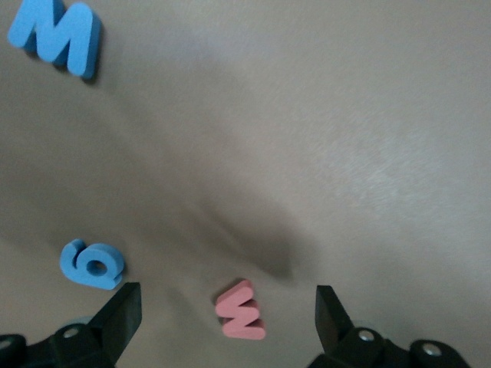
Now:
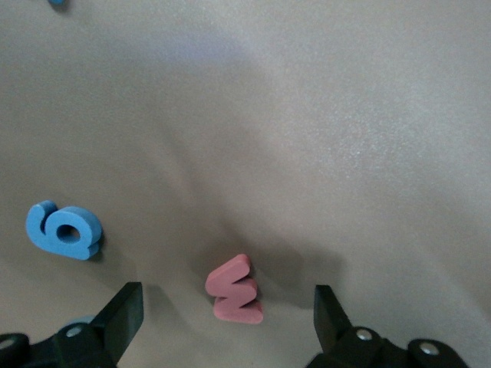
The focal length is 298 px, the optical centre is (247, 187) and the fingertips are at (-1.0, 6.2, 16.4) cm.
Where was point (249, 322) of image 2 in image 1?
[253, 338]
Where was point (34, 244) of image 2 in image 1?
[67, 277]
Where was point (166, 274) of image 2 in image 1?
[180, 299]
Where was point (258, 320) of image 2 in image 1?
[261, 336]
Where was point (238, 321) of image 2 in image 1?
[243, 338]
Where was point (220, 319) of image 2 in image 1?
[228, 336]
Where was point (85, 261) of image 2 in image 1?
[111, 290]
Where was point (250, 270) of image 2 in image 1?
[253, 294]
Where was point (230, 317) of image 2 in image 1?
[236, 335]
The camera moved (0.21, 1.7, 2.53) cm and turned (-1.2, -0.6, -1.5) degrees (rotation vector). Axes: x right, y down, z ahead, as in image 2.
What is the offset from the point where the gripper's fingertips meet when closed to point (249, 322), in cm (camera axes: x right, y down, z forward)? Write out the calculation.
In image 1: (253, 338)
Lens distortion: small
With the camera's turn undone = (253, 338) rotated by (1.2, 0.6, 1.5) degrees = (252, 330)
Parallax in y = 330 - 322 = 8 px, too small to triangulate
Estimated depth ≈ 15.1 cm
Right of the camera = (x - centre x) × depth / focal length = (249 - 247) × 15.1 / 298 = 0.1 cm
Down from the camera = (y - centre y) × depth / focal length = (322 - 187) × 15.1 / 298 = 6.8 cm
From the fingertips = (right, down, depth) - fingertips = (0.1, 6.8, 15.1) - (-1.0, 6.2, 16.4) = (1.1, 0.6, -1.3) cm
Is that point where the fingertips would close? yes
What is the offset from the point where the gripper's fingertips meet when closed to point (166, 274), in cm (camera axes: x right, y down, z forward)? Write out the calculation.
In image 1: (180, 299)
Lens distortion: small
With the camera's turn undone = (180, 299) rotated by (1.2, 0.6, 1.5) degrees = (181, 290)
Parallax in y = 290 - 274 = 16 px
Pixels from centre = 290 - 187 = 103 px
Depth = (focal length × move down - pixels from centre × move ahead) / parallax = (298 × 1.7 - 103 × 2.53) / 16 = (506.6 - 260.59) / 16 = 246.01 / 16 = 15.4 cm
Right of the camera = (x - centre x) × depth / focal length = (166 - 247) × 15.4 / 298 = -4.2 cm
Down from the camera = (y - centre y) × depth / focal length = (274 - 187) × 15.4 / 298 = 4.5 cm
From the fingertips = (right, down, depth) - fingertips = (-4.2, 4.5, 15.4) - (-1.0, 6.2, 16.4) = (-3.2, -1.7, -1.0) cm
Is that point where the fingertips would close? no
